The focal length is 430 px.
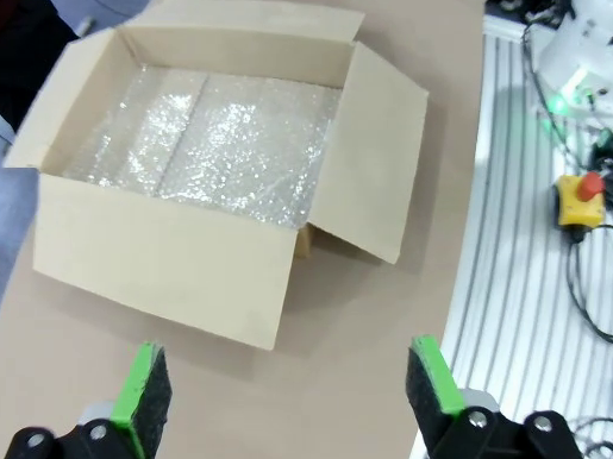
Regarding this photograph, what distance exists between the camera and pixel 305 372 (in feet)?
1.550

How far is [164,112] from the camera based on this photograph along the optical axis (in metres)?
0.601

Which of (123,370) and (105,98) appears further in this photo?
(105,98)

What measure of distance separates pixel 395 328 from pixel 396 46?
0.425 m

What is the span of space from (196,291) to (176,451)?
0.200m

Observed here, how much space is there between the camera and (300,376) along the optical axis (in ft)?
1.547

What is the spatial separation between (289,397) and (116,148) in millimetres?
428

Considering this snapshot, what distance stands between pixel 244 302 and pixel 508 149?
1.841ft

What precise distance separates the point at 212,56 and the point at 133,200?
0.875 ft

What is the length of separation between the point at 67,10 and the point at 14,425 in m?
2.351

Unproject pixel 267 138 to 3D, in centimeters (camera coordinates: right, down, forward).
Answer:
(-5.3, -12.4, 57.1)

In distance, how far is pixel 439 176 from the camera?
0.542 meters

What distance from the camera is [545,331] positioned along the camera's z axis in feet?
1.973

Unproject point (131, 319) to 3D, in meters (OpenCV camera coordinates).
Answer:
(-0.223, 0.114, 0.509)

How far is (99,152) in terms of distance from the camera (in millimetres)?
581

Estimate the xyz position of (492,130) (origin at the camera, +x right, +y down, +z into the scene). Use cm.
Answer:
(34.3, -18.5, 73.0)

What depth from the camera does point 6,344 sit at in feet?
1.662

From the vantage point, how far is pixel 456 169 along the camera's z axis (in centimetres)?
54.5

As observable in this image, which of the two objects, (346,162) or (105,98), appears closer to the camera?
(346,162)

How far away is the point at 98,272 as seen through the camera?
47.1 centimetres

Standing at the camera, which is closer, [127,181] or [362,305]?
[362,305]
